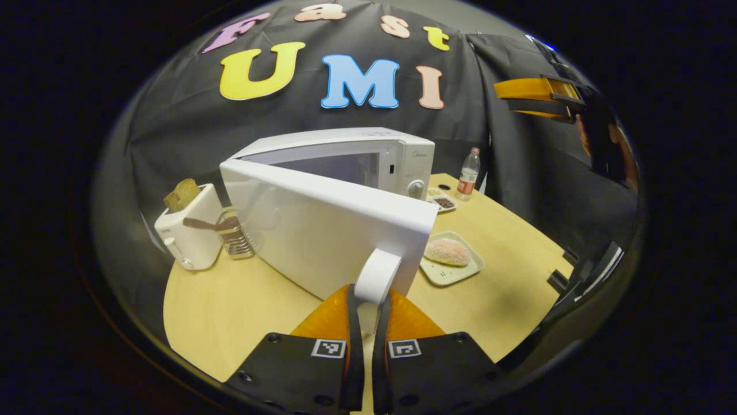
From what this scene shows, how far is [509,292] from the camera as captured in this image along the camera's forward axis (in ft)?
0.973

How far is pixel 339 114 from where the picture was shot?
0.656m

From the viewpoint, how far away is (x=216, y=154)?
1.598 ft

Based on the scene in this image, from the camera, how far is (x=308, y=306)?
0.305 metres

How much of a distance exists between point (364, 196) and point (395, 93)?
826 mm

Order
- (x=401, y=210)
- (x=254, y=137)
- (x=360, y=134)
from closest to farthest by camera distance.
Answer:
(x=401, y=210)
(x=360, y=134)
(x=254, y=137)

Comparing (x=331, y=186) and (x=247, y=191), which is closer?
(x=331, y=186)

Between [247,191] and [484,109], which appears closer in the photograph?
[247,191]

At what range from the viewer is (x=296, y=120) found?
0.590 metres

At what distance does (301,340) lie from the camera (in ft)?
0.200

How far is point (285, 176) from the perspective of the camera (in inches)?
6.52

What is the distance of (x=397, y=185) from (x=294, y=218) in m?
0.292

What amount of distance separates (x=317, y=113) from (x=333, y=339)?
768 mm

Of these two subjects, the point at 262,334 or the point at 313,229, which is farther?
the point at 262,334

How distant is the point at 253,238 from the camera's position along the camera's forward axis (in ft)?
1.052

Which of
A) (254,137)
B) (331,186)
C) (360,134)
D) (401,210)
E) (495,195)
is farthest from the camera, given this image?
(495,195)

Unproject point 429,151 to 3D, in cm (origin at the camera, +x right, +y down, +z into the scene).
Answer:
(13.5, -14.9, 37.4)

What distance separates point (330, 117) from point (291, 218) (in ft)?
2.119

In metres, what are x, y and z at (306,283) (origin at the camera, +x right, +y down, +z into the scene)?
(-0.107, 0.142, 0.283)

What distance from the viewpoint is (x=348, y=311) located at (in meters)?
0.097

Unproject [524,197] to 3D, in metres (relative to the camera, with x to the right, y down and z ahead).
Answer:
(0.895, -0.089, 0.768)

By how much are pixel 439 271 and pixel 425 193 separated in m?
0.214

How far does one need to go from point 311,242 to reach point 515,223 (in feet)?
2.306
